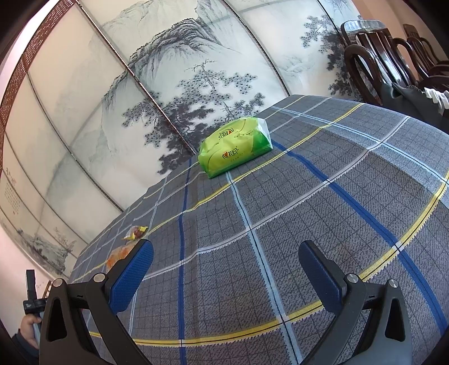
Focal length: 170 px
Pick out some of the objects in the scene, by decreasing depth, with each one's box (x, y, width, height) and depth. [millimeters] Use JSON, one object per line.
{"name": "small wrapped snack", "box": [123, 226, 25, 15], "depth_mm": 327}
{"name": "green tissue pack", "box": [198, 117, 74, 62], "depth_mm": 290}

